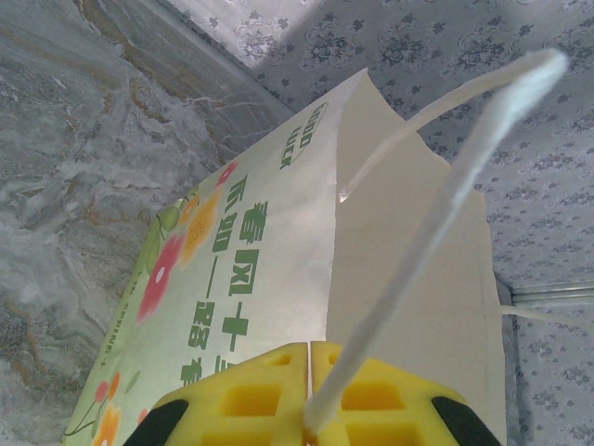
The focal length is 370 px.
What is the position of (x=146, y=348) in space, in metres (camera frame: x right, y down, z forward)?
(-0.090, 0.072, 0.209)

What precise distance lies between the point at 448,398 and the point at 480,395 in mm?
154

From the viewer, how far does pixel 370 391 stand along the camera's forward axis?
7.0 centimetres

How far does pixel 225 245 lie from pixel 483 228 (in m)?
0.15

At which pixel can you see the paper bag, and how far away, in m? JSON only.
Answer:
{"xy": [279, 252], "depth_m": 0.138}

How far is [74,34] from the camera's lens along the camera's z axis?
1.114 ft

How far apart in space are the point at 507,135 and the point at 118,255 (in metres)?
0.51

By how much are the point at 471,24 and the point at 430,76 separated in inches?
2.94

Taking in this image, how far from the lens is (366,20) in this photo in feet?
1.32

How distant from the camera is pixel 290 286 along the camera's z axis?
0.13 meters

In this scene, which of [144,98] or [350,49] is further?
[350,49]

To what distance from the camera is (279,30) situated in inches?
16.99

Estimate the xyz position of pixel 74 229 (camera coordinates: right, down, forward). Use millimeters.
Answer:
(-191, 5, 304)

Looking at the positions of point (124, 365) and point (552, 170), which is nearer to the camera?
point (124, 365)

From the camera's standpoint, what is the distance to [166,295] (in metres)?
0.22

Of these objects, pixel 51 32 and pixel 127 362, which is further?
pixel 51 32

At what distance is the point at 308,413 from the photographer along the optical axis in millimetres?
60

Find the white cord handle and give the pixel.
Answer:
(466, 177)

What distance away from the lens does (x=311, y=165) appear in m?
0.14
